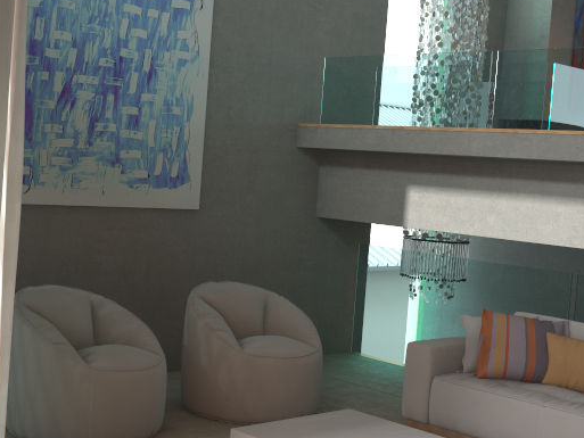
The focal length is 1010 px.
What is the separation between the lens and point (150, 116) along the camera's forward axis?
23.7ft

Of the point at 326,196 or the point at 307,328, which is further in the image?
the point at 326,196

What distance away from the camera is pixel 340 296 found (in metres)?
8.85

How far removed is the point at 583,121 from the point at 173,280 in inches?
124

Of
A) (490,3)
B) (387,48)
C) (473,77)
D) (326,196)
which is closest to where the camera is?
(473,77)

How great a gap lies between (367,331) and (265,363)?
273cm

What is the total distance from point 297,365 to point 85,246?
5.82 feet

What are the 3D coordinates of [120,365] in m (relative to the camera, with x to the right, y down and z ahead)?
(-0.94, 0.80, 5.51)

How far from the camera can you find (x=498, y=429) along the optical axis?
5783mm

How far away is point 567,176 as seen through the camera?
270 inches

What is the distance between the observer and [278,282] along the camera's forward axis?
8.29m

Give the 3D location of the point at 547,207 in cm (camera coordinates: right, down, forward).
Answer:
(176, -8, 696)

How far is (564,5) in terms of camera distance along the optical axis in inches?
394

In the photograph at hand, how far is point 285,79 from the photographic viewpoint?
8148 millimetres

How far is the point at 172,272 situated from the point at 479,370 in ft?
8.25

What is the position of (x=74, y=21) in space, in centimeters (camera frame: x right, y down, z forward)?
(-146, -133, 671)

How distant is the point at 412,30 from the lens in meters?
9.41

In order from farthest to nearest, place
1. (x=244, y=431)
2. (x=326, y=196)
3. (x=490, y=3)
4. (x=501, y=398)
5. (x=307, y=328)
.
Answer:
(x=490, y=3)
(x=326, y=196)
(x=307, y=328)
(x=501, y=398)
(x=244, y=431)

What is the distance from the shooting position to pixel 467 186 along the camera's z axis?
7435mm

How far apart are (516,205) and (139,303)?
2797mm

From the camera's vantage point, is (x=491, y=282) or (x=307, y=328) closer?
(x=307, y=328)

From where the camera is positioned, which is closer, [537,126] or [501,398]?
[501,398]

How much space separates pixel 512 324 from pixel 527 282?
148 cm
